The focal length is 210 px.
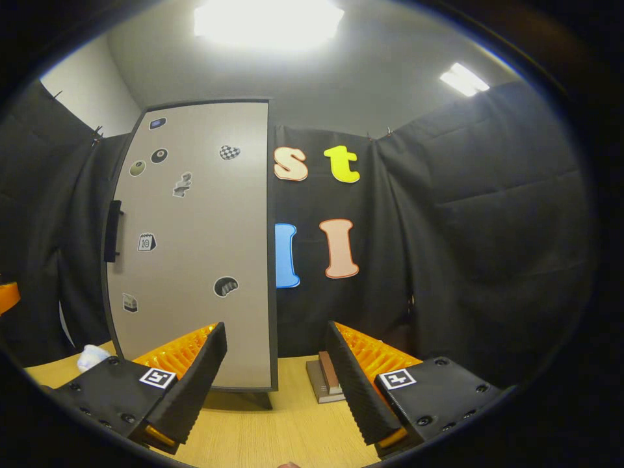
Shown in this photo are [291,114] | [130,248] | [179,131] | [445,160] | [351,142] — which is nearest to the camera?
[130,248]

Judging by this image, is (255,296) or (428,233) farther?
(428,233)

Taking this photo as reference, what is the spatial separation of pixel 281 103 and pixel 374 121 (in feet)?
3.16

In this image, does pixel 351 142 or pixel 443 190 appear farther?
pixel 351 142

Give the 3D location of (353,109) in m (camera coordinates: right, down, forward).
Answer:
(0.501, -1.471, 1.797)

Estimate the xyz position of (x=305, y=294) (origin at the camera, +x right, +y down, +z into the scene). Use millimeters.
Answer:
(-27, 337, 979)

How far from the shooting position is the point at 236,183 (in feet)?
1.27

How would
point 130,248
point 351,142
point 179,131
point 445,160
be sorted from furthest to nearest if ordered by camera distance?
1. point 351,142
2. point 445,160
3. point 179,131
4. point 130,248

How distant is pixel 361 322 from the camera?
86.7 cm

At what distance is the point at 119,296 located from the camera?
0.912 ft

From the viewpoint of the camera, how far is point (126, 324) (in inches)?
10.67

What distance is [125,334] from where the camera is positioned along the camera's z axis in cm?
26.4

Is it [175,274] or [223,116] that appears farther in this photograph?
[223,116]

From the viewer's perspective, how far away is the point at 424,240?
774 millimetres

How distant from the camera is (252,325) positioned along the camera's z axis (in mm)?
351

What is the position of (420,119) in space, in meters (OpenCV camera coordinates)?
(0.615, -0.685, 0.848)

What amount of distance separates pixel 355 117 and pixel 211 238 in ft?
6.76

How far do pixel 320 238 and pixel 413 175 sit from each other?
1.892ft

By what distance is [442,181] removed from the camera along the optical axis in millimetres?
734

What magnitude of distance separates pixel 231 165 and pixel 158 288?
32.8 cm

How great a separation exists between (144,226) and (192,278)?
0.17 metres

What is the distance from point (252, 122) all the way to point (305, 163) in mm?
648

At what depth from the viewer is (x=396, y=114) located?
178.1cm
